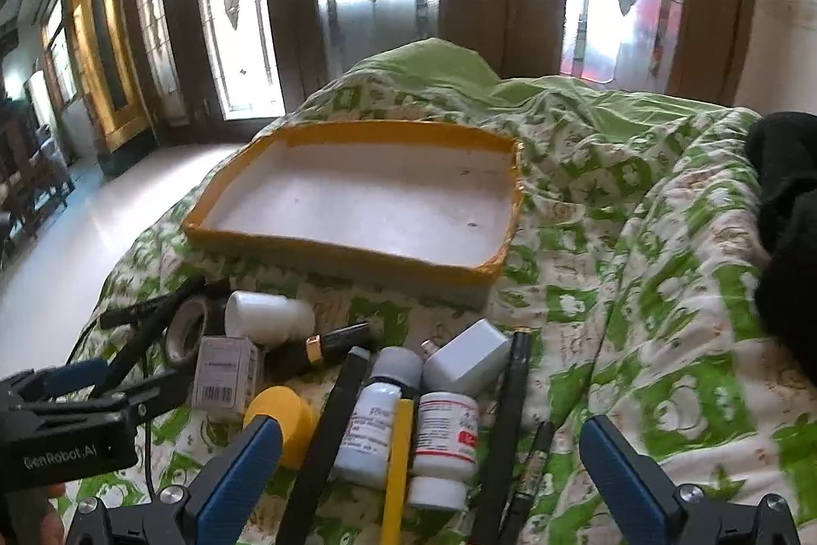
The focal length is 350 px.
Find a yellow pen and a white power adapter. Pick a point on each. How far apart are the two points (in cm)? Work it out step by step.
Yellow pen: at (399, 452), depth ≈ 16.5 cm
White power adapter: at (469, 362), depth ≈ 19.1 cm
Difference in the image plane ≈ 5.6 cm
Depth difference = 19.1 - 16.5 = 2.6 cm
Straight-line distance = √(difference in the image plane² + depth difference²) = √(5.6² + 2.6²) = 6.2 cm
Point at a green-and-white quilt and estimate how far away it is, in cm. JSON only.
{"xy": [635, 261], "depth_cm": 21.0}
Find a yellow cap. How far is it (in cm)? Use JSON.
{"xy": [278, 403], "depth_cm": 17.4}
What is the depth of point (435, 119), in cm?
39.4
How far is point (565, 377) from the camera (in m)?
0.207
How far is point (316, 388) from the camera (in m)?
0.210
